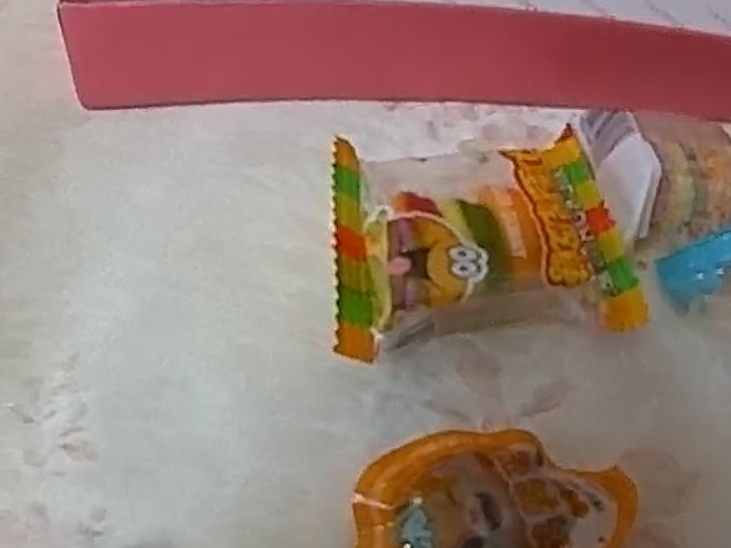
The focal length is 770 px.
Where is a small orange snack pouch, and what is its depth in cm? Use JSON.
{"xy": [475, 537], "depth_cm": 11.5}
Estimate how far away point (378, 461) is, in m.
0.13
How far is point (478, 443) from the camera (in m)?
0.13
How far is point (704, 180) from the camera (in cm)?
15.6
